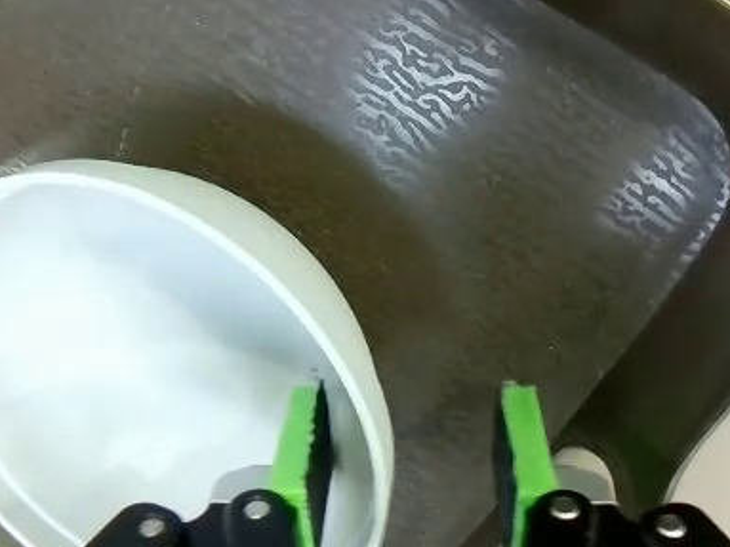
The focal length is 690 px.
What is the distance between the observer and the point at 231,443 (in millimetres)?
174

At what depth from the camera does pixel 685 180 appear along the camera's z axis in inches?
5.50

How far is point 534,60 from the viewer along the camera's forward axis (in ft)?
0.45

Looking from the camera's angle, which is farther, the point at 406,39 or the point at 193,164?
the point at 193,164

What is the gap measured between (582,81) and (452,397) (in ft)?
0.28

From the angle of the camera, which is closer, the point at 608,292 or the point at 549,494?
the point at 549,494

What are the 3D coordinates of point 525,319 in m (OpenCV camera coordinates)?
(0.038, 0.011, 0.161)

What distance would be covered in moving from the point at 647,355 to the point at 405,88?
0.274 ft

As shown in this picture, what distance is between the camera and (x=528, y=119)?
14.3 cm

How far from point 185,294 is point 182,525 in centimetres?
6.8

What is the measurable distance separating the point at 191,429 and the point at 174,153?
0.231ft

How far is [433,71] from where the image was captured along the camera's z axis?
0.471ft

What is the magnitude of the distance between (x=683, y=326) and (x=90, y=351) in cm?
14.2

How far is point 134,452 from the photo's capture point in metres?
0.17

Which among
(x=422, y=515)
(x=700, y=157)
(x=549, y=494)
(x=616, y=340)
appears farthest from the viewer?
(x=422, y=515)

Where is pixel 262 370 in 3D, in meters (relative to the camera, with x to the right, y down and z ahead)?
(-0.025, 0.024, 0.166)

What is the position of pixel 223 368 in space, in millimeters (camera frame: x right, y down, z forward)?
(-35, 24, 168)

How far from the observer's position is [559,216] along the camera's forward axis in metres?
0.15

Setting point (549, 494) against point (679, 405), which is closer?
point (549, 494)

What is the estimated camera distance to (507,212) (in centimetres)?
15.2

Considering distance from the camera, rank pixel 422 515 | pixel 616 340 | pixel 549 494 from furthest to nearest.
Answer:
pixel 422 515 > pixel 616 340 > pixel 549 494

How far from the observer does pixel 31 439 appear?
0.525 ft

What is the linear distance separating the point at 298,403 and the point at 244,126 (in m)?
0.07
